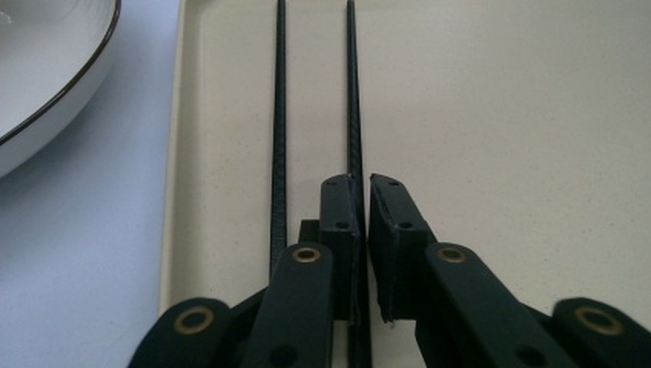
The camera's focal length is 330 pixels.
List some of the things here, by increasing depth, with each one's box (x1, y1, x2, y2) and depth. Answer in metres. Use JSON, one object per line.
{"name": "black chopstick", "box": [347, 0, 372, 368], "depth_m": 0.097}
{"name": "black chopstick", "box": [270, 0, 287, 276], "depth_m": 0.116}
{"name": "beige tray", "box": [160, 0, 651, 366], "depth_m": 0.145}
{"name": "white bowl", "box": [0, 0, 121, 176], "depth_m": 0.146}

